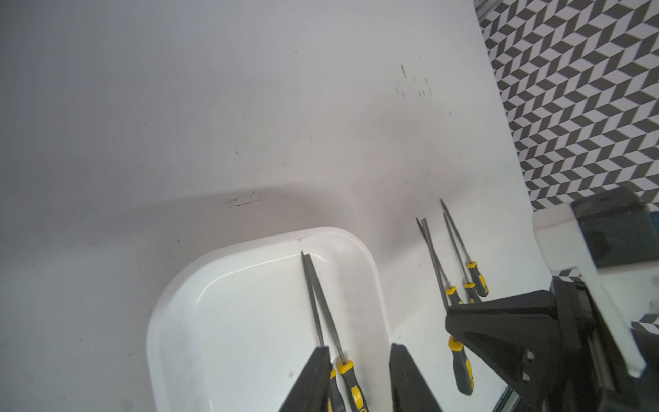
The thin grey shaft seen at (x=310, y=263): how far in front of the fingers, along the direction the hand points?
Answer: Looks like 15.0 centimetres.
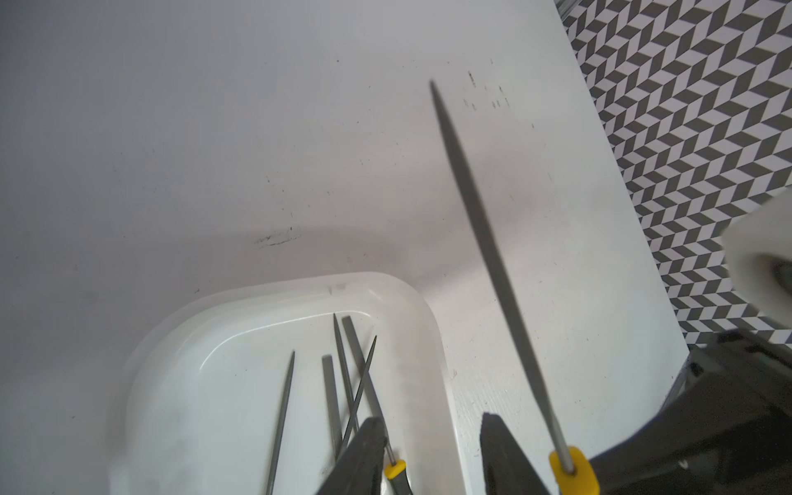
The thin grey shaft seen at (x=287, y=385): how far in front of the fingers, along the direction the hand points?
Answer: Looks like 8.6 centimetres.
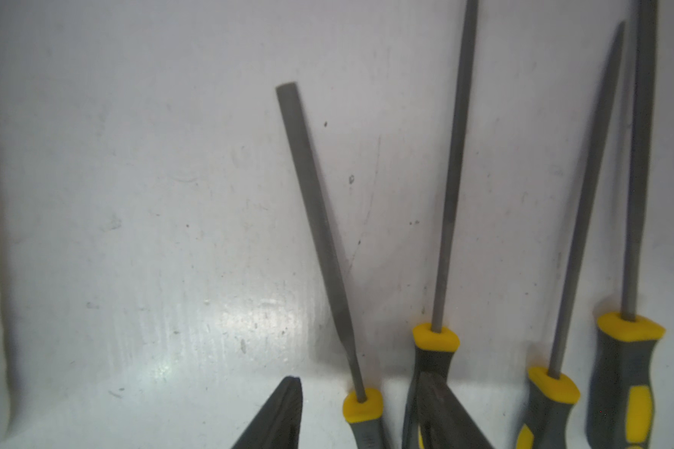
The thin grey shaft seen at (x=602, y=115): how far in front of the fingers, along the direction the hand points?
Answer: Looks like 3.0 centimetres.
